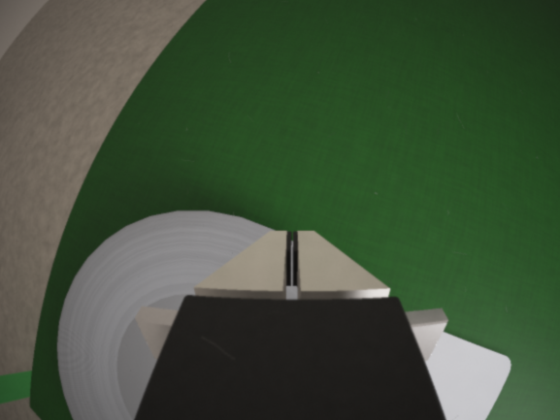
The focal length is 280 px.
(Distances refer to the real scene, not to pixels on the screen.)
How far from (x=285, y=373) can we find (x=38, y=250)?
163.9 centimetres

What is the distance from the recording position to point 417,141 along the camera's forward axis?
0.653 ft

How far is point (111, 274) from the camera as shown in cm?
18.3

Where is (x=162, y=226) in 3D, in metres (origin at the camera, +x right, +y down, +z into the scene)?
(-0.080, 0.011, 0.180)

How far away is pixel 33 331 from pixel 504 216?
177.4cm

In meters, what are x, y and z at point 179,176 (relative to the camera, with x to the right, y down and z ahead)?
(-0.082, -0.028, 0.217)

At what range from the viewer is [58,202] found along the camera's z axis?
1124 millimetres

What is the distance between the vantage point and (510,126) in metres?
0.192

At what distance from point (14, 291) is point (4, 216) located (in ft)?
1.678

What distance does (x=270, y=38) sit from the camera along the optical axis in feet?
0.811

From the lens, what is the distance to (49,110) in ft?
4.425

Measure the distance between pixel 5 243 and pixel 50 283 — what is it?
5.692 ft

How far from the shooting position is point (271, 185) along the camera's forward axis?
8.04 inches

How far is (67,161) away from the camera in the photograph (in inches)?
46.61

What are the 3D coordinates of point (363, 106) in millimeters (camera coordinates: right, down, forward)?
(68, -85, 213)

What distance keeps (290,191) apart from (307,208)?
0.017 metres

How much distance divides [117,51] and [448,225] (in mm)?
1933

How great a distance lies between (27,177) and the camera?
1225mm
